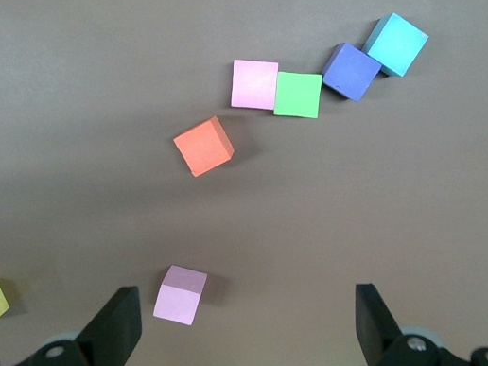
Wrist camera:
(1) What does the orange block near (x=206, y=147) measure across?
Solution: 66 mm
(2) Range to the pale pink block near (x=254, y=78)?
Solution: 486 mm
(3) How wide should I open the fingers to get around the pink cube near (x=181, y=290)?
Solution: 63 mm
(4) Taking depth into account, what's the distance between the pink cube near (x=181, y=290) and the pale pink block near (x=254, y=78)?
Solution: 343 mm
(5) Teleop here, how wide is the pale pink block near (x=254, y=78) so I can set the jaws?
Solution: 57 mm
